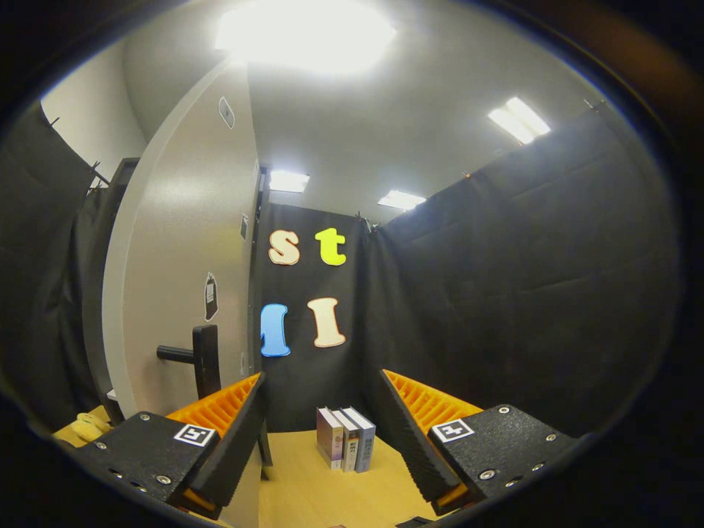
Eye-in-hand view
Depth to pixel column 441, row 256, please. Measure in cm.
101.6 cm

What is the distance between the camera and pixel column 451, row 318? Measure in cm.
90.6 cm

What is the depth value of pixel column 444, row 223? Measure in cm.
101.9 cm

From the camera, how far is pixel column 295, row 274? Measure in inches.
50.3 in

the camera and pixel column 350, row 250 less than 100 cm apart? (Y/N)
N

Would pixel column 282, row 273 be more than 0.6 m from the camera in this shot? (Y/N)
Y

